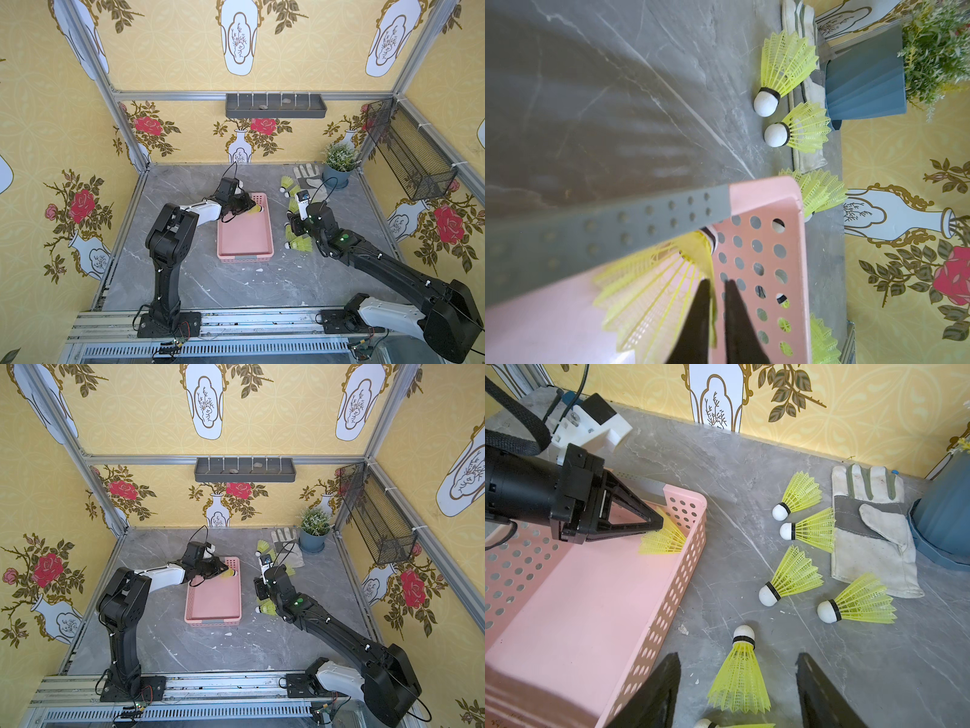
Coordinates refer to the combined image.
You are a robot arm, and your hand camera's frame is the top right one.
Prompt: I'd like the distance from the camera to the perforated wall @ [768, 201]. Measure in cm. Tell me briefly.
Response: The depth is 9.3 cm.

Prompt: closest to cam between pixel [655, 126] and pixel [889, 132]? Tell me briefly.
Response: Pixel [655, 126] is closer.

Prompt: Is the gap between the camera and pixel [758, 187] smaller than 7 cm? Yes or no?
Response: No

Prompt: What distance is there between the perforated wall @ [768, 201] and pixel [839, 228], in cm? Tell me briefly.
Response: I'd say 51.2 cm.

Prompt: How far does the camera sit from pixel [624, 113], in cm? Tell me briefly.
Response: About 12.1 cm.

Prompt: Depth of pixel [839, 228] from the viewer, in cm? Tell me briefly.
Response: About 52.5 cm.

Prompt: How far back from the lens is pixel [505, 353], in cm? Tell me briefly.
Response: 8.1 cm from the camera.

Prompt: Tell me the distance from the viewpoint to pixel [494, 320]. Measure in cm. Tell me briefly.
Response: Estimated at 7.9 cm.

